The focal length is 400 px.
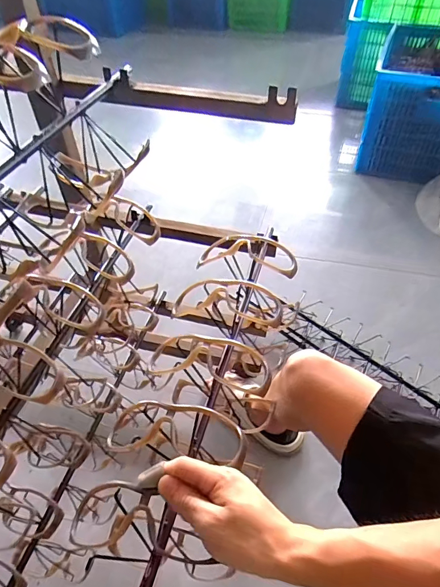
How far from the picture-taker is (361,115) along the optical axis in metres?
2.237

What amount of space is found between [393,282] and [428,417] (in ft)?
2.810

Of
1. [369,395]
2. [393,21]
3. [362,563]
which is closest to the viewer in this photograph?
[362,563]

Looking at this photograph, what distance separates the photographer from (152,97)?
55.2 centimetres

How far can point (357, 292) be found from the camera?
1.171 meters

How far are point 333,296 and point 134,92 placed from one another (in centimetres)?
76.2

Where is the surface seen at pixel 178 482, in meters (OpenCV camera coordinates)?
(-0.034, 0.157, 0.319)

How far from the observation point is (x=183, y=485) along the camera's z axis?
31.8 centimetres

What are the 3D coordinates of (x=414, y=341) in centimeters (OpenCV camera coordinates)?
(51.5, 13.1, 105.3)

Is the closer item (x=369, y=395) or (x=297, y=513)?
(x=369, y=395)

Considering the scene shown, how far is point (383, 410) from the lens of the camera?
1.469 ft

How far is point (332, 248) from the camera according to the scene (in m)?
1.365

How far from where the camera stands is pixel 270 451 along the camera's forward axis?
83.6 centimetres

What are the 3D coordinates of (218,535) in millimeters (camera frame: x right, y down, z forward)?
(-1, 182, 285)

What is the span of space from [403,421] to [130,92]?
1.744 ft

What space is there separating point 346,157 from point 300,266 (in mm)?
1418

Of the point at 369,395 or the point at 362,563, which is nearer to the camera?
the point at 362,563

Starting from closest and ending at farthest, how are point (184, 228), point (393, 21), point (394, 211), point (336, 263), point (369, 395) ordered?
1. point (369, 395)
2. point (184, 228)
3. point (336, 263)
4. point (394, 211)
5. point (393, 21)

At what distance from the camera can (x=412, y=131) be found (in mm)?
1561

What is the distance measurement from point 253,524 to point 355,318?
855 millimetres

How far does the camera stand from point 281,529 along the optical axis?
29.6cm

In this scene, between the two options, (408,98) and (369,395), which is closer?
(369,395)

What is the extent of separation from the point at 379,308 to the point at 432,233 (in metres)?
0.474
